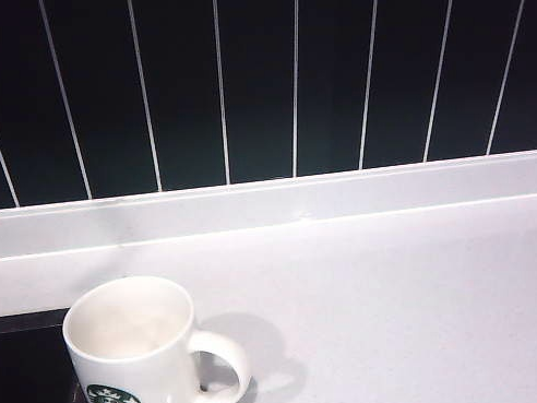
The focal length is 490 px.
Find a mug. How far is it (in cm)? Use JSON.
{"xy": [133, 339], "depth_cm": 37.5}
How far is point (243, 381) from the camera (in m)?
0.326
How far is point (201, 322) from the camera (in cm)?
45.7
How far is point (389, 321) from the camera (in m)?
0.443
